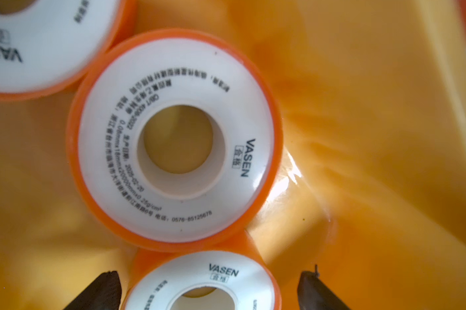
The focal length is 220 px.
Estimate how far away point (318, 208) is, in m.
0.116
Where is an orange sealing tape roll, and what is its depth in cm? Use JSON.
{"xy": [173, 213], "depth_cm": 7.9}
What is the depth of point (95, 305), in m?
0.079
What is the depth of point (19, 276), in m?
0.098
